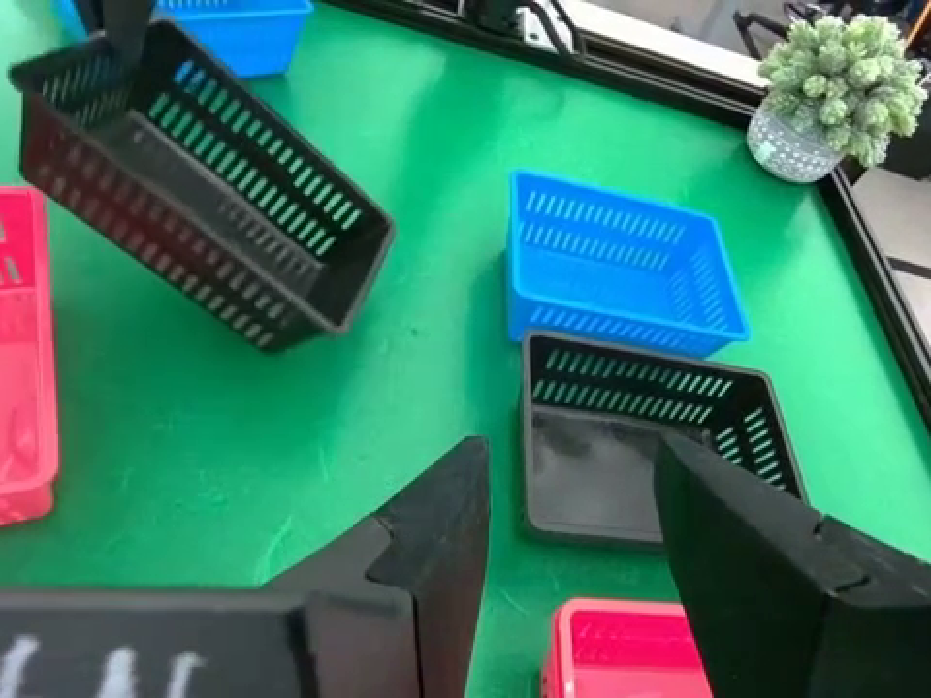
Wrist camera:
> how much do we shift the wrist sideways to center the fingers on the black basket near (165,156)
A. left 7 in B. right 7 in
A
> Which way is the blue basket near (617,258) from the gripper, left or right?
A. left B. right
B
> What is the depth gap between the gripper fingertips and the blue basket near (617,258), along the approach direction only?
A. 14 in B. 72 in C. 24 in D. 42 in
A
> How far away from the viewer does the black basket near (165,156) sit?
A. 67 in B. 22 in C. 38 in D. 13 in
D
